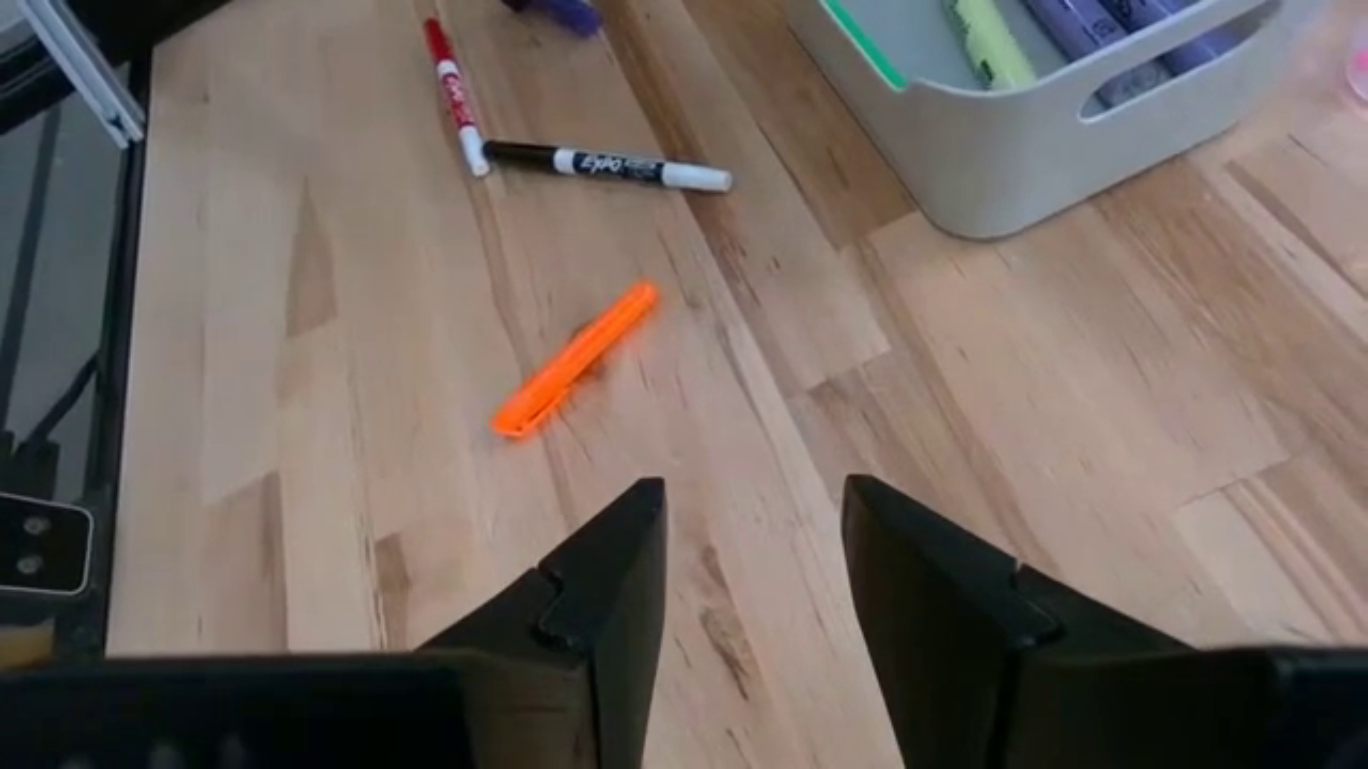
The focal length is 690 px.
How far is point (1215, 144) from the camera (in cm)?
24.7
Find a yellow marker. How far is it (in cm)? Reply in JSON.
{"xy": [1005, 67], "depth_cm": 26.5}
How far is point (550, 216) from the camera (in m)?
0.331
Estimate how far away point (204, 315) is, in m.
0.378
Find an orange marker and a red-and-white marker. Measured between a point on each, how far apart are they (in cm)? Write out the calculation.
Orange marker: pixel (535, 402), depth ≈ 27.9 cm
Red-and-white marker: pixel (443, 56), depth ≈ 39.3 cm
Gap in the image plane ≈ 21.1 cm
Depth gap = 39.3 - 27.9 = 11.4 cm
Straight-line distance = √(gap in the image plane² + depth gap²) = √(21.1² + 11.4²) = 24.0 cm
